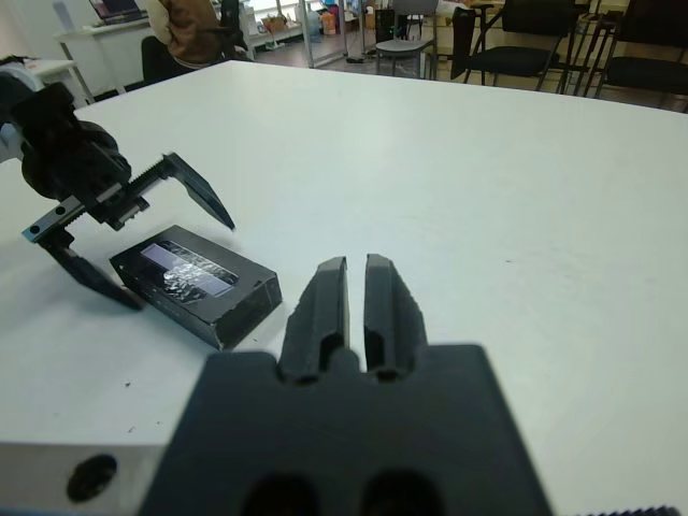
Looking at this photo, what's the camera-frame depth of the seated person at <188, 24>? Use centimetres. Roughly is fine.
around 179 centimetres

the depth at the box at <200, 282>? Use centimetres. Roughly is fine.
around 21 centimetres

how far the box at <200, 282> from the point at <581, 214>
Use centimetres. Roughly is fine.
around 31 centimetres

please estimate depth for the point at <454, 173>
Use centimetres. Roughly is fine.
around 34 centimetres

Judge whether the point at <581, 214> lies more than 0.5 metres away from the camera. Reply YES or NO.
NO

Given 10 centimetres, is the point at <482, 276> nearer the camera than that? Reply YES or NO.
NO

